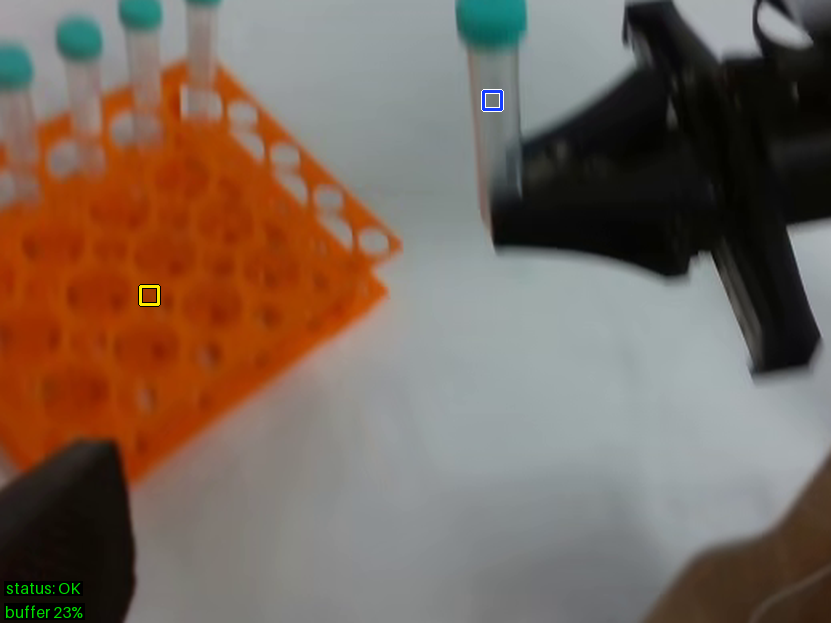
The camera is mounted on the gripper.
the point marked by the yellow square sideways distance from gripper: 0.153m left
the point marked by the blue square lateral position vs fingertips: 0.006m right
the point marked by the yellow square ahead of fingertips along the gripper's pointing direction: 0.326m
